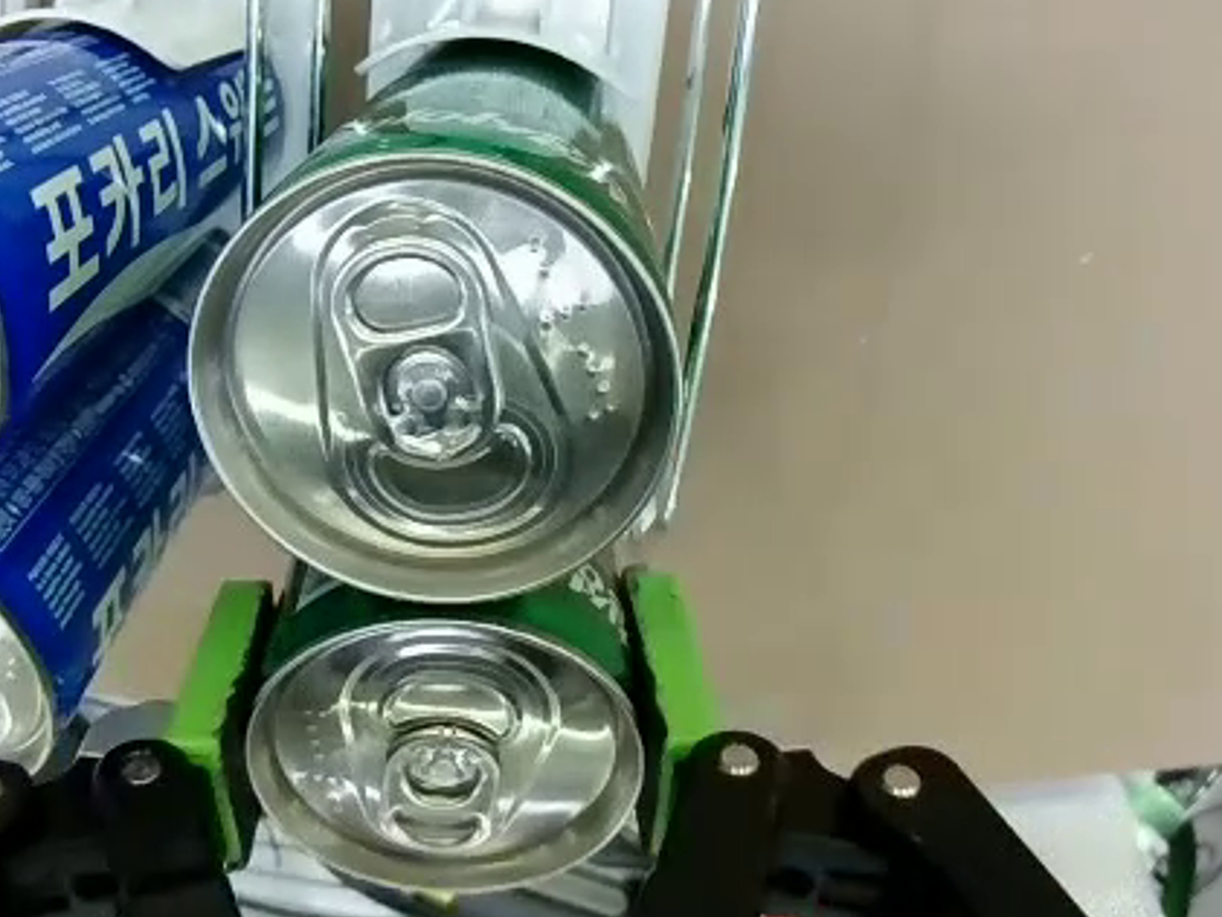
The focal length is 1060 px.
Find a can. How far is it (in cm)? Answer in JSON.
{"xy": [454, 433], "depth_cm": 10.8}
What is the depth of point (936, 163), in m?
0.233
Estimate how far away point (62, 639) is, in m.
0.134
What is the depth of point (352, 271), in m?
0.104
